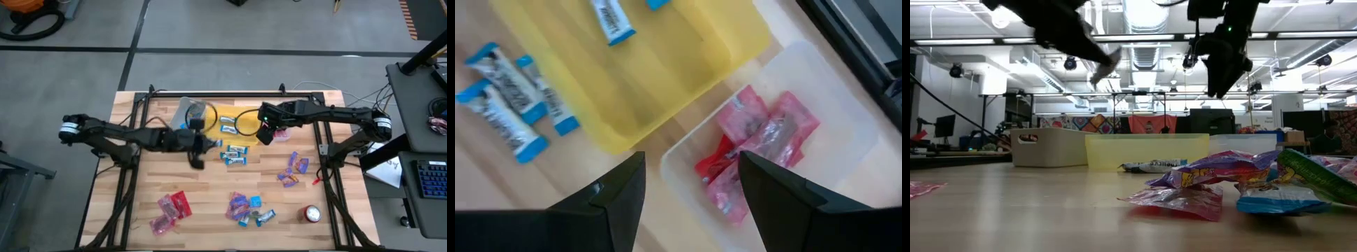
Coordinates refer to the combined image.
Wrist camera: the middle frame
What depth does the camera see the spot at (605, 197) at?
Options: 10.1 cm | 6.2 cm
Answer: 6.2 cm
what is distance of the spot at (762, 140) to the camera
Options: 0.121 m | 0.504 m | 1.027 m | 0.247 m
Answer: 0.247 m
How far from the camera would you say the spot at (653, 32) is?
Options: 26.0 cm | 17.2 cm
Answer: 26.0 cm
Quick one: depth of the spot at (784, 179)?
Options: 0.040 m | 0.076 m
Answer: 0.076 m
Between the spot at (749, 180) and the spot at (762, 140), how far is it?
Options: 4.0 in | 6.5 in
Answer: 6.5 in
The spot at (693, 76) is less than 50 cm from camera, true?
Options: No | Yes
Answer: Yes
